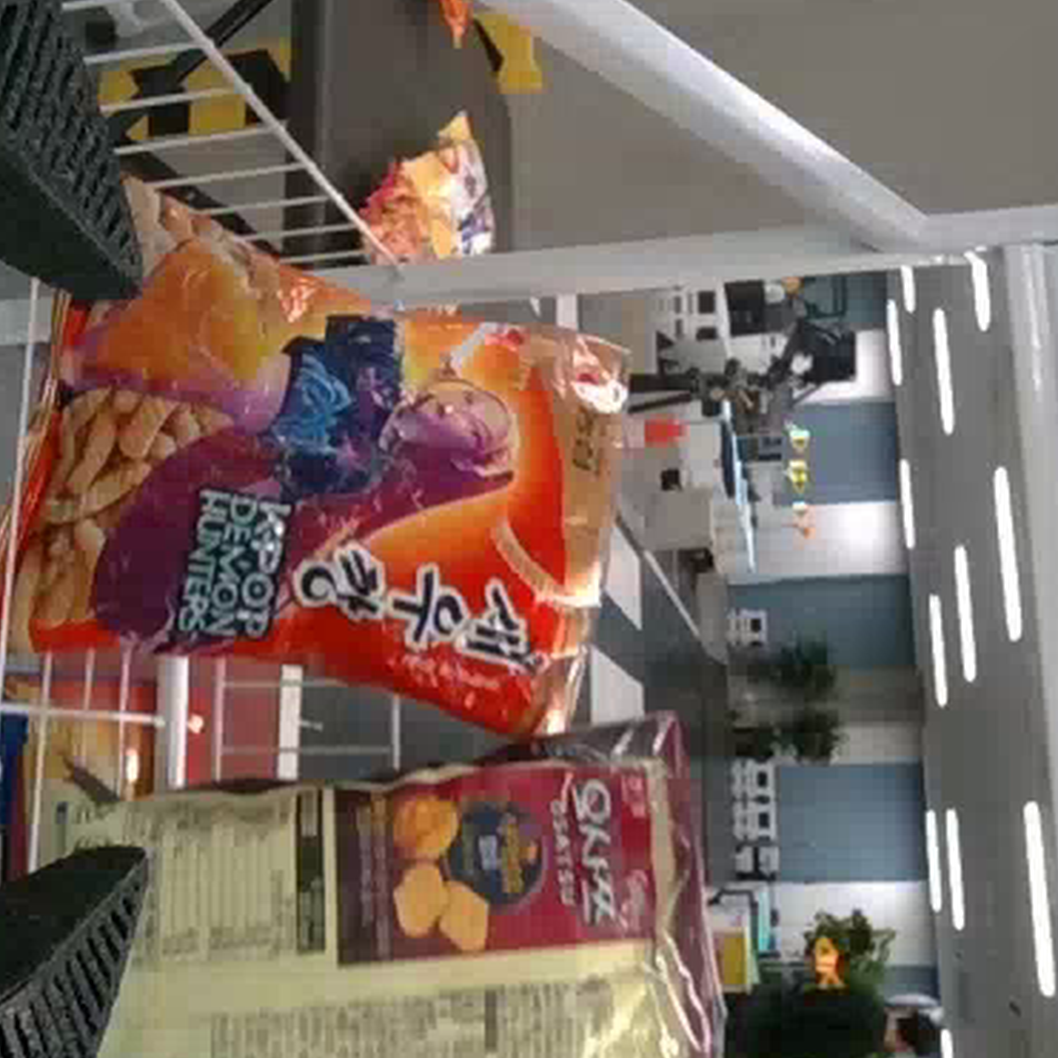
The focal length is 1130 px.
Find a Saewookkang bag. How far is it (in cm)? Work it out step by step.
Location: (295, 474)
Edges: (34, 412), (596, 582)
Apparent size = sqrt((596 - 34)**2 + (582 - 412)**2) = 587 px
Real size ~ 20.6 cm
Depth = focal length * real size / apparent size = 1130 * 20.6 / 587 = 39.7 cm
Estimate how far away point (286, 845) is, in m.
0.367
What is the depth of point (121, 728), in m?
0.432
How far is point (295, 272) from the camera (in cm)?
40.2
